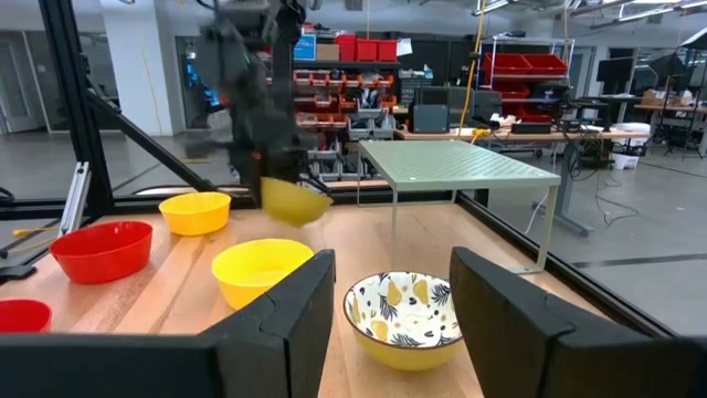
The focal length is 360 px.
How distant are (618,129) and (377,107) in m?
2.05

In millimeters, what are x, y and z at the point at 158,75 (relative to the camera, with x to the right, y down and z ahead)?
(-2605, -1663, 4711)

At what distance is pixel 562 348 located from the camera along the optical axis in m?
0.06

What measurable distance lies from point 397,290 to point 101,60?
5735 mm

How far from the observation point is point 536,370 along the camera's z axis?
6.2 cm

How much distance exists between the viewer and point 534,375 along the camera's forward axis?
2.49 inches

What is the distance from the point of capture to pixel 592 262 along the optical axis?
2301 millimetres

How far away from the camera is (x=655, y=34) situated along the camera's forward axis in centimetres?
432.2

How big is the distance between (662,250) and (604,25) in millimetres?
3205

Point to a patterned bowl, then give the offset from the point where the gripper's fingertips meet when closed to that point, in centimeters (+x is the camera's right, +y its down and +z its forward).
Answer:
(403, 315), offset (4.1, 10.0, 26.1)

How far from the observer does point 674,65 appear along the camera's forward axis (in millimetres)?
4140

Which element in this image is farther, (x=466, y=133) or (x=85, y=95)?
(x=466, y=133)

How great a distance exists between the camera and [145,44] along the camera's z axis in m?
4.60

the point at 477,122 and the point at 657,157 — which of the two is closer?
the point at 477,122

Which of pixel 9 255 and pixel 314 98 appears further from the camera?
pixel 314 98

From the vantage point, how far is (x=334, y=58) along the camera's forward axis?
6.992ft

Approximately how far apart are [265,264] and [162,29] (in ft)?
17.48

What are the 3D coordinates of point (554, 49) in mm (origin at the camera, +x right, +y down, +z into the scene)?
(2459, -1866, 4358)
